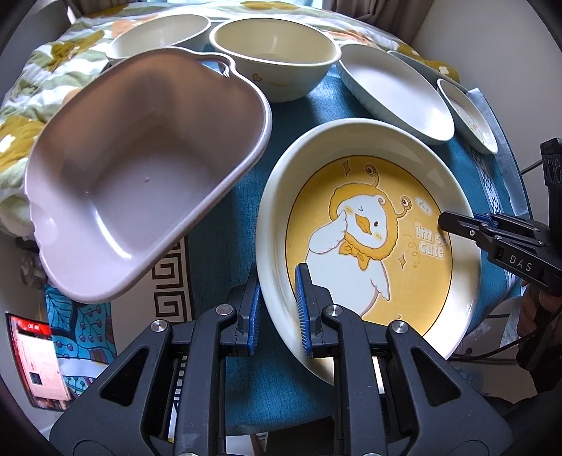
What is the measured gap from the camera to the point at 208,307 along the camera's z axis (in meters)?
0.118

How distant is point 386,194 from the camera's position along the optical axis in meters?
0.162

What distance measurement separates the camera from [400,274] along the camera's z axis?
141mm

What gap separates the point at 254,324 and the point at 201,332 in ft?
0.072

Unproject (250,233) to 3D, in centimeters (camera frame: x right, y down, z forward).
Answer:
(-2.0, 1.1, 14.0)

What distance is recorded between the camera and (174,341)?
64 mm

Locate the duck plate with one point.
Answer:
(369, 224)

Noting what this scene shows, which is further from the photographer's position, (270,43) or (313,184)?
(270,43)

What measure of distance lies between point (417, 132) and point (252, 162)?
18.0 centimetres

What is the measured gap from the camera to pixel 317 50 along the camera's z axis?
16.6 centimetres

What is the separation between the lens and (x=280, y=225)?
0.428 ft

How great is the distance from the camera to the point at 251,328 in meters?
0.073

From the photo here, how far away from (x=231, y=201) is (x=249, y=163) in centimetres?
6.4

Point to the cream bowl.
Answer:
(274, 59)

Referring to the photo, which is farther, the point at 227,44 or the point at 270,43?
the point at 270,43

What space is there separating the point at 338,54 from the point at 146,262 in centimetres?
20.0

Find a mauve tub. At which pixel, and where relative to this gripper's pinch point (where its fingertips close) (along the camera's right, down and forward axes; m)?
[140,165], offset (-0.107, -0.073, 0.007)

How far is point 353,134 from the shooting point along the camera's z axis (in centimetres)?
15.3

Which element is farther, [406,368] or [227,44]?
[227,44]

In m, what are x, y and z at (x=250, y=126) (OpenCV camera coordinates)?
(-0.016, -0.048, 0.109)
